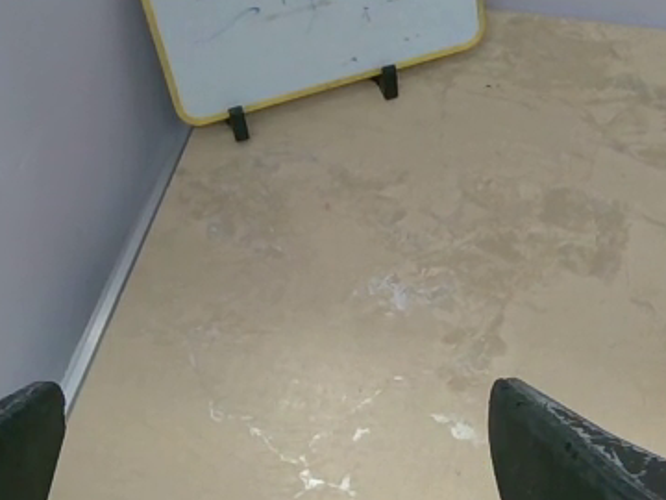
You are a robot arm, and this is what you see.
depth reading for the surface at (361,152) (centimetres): 65
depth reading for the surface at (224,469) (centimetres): 51
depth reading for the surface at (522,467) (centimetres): 12
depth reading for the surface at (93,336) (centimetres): 58
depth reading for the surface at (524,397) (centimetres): 13
